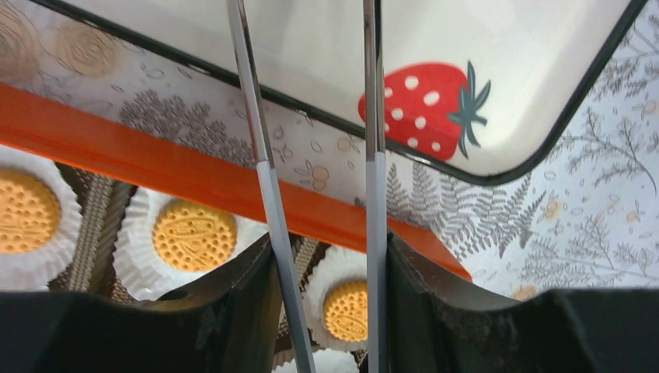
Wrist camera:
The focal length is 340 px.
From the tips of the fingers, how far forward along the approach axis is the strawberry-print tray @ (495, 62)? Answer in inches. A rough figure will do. Roughly 4 in
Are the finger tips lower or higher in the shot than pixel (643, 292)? Higher
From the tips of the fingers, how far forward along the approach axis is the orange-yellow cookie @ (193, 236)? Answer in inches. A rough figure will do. Roughly 1 in
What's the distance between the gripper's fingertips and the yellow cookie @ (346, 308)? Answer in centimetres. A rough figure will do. Roughly 11 cm
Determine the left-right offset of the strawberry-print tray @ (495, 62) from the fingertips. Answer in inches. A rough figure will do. Right: 4 in
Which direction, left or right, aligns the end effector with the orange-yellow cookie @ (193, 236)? Left
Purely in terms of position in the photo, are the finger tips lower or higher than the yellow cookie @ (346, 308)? Higher
